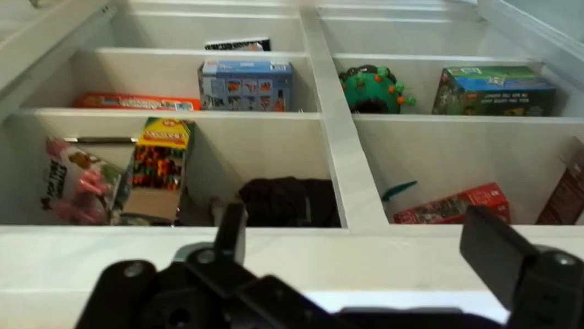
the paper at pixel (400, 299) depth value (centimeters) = 34.0
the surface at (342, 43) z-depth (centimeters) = 120.6
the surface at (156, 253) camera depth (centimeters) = 35.3
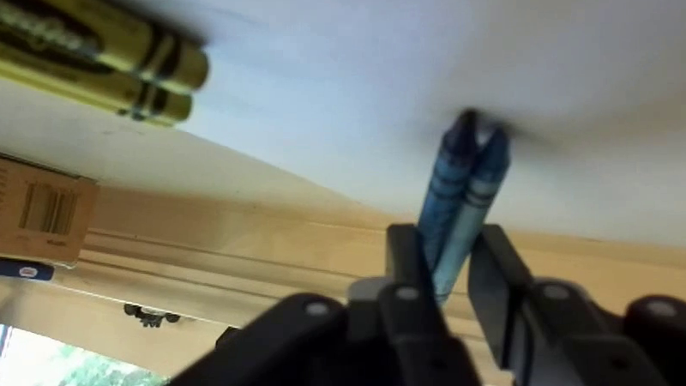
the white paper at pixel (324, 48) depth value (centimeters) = 10.2
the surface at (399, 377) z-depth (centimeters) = 9.7
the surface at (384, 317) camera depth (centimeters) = 11.9
